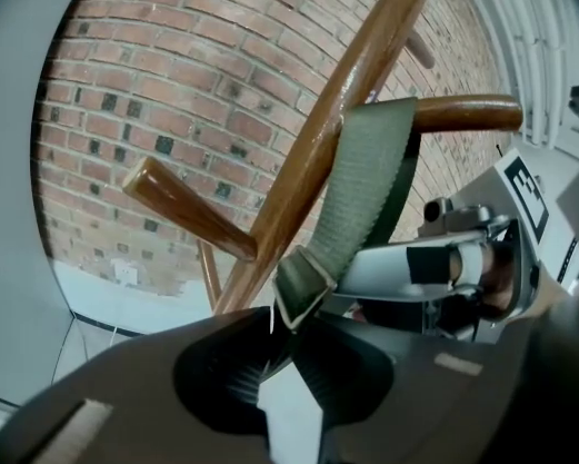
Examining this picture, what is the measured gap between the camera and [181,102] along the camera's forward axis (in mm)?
269

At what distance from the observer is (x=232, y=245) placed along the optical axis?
3.86 inches

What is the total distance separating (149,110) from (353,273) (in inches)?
18.97

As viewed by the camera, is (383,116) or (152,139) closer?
(383,116)

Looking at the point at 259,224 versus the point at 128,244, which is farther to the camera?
the point at 128,244

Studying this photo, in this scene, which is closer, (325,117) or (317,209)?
(325,117)

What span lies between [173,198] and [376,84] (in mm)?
139

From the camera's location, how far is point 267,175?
0.429 m

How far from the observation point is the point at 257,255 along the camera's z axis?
0.395 feet

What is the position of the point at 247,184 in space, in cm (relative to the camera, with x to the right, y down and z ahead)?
(-11.2, -12.8, 42.6)

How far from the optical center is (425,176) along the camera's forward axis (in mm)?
614

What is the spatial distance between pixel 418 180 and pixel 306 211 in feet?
2.541

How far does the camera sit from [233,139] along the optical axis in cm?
35.4

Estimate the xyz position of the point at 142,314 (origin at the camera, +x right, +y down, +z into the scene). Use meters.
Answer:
(-0.673, 0.390, 0.573)

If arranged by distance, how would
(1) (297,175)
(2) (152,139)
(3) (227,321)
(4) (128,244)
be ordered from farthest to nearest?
(4) (128,244), (2) (152,139), (1) (297,175), (3) (227,321)

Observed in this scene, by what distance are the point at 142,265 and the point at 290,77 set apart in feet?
2.340

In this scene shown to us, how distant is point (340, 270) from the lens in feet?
0.290

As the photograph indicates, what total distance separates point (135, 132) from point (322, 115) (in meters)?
0.446

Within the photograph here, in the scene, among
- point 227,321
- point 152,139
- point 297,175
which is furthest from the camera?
point 152,139

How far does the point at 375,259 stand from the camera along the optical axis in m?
0.084

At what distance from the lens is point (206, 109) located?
0.297 metres

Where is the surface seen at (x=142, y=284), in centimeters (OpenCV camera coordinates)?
(-55.1, 20.3, 49.1)

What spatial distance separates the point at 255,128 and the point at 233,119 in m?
0.054
